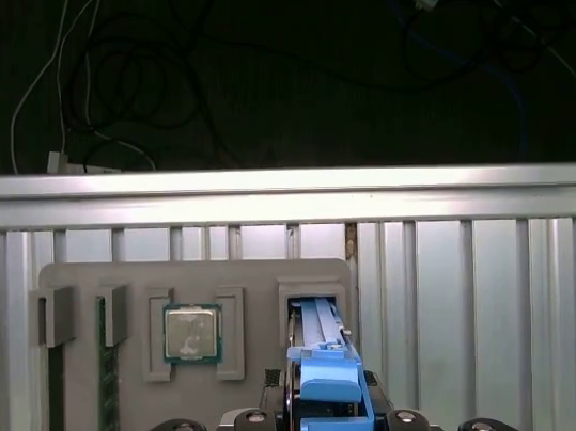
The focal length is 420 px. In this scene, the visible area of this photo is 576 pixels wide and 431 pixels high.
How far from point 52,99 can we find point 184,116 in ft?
1.179

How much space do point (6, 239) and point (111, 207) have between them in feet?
0.246

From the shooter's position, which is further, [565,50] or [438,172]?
[565,50]

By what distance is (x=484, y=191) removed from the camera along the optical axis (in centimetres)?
29.0

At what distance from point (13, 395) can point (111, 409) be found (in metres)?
0.079

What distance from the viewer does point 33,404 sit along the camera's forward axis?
0.288 m

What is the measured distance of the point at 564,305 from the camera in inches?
11.30

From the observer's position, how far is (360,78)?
1133 mm

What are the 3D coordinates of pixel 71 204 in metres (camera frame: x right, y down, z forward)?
(-0.148, -0.008, 0.292)

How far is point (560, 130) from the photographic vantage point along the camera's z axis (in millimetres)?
1133

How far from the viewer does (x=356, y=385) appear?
12.5 centimetres

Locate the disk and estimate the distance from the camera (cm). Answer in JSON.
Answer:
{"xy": [317, 325], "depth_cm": 19.8}

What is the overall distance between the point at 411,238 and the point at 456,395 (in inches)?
4.48

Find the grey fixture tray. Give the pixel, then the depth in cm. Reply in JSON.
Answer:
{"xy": [193, 280], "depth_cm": 27.8}

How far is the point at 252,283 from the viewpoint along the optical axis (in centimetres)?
27.9

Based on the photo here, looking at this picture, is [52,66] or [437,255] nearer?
[437,255]

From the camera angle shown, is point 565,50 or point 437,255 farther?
point 565,50

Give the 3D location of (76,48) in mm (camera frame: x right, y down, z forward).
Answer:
(-568, -449, 1152)

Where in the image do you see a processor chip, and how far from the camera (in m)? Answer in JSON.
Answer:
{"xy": [191, 334], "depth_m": 0.267}

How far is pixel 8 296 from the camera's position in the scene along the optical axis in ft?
0.952
